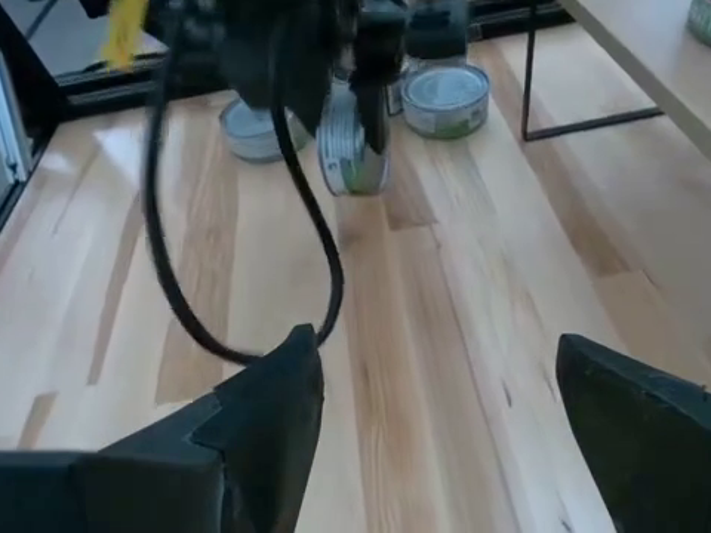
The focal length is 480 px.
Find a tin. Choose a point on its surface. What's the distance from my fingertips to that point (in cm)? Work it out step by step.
Where the fingertips would meet: pixel (447, 353), depth: about 10.9 cm
Tin: pixel (445, 94), depth: about 45.9 cm
Ahead = object depth - fingertip depth = 45.9 - 10.9 = 35.0 cm
Right of the fingertips: about 3.2 cm
Down from the fingertips: about -18.9 cm
Total distance = sqrt(ahead^2 + right^2 + down^2) = sqrt(35.0^2 + 3.2^2 + (-18.9)^2) = 39.9 cm
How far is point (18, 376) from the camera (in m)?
0.345
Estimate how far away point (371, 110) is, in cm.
31.3
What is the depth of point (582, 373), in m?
0.093
